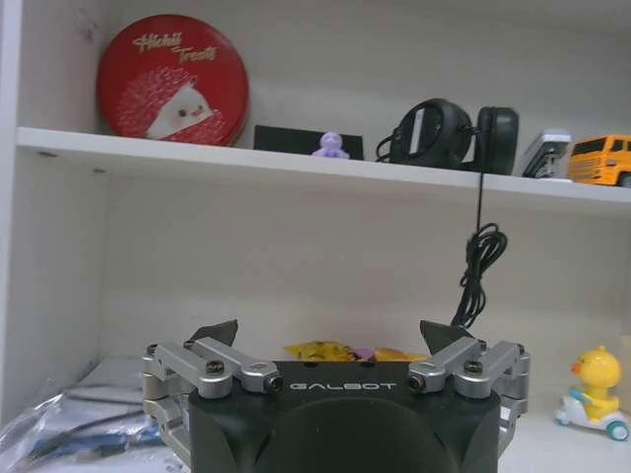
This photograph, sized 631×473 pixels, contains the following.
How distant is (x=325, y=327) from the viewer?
67.8cm

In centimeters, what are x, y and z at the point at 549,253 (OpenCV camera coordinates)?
(44.7, 2.6, 71.6)

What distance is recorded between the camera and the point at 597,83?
2.340 ft

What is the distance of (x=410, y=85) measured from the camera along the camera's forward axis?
0.67 meters

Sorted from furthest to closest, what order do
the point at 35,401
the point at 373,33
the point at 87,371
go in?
1. the point at 373,33
2. the point at 87,371
3. the point at 35,401

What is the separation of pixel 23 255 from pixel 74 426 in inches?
7.50

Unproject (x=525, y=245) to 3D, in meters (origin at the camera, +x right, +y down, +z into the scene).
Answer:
(0.396, 0.011, 0.710)

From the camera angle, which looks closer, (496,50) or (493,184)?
(493,184)

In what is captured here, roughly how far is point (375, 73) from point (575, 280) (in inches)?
21.19

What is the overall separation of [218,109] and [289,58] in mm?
172

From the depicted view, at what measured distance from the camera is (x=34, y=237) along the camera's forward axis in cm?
43.0

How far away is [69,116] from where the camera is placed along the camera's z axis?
48.2cm

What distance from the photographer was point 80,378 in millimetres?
572

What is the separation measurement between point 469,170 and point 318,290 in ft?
1.04

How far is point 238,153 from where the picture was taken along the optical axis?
0.41 m

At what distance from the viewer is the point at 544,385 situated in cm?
72.5

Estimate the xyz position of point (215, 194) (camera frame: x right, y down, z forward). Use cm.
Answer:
(-16.0, -7.6, 64.6)

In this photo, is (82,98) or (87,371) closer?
(82,98)

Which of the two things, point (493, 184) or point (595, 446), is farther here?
point (595, 446)

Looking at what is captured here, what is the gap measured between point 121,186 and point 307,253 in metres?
0.33

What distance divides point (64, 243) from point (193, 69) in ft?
0.99

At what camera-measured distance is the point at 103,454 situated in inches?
15.46

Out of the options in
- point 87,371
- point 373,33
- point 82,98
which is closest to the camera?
point 82,98
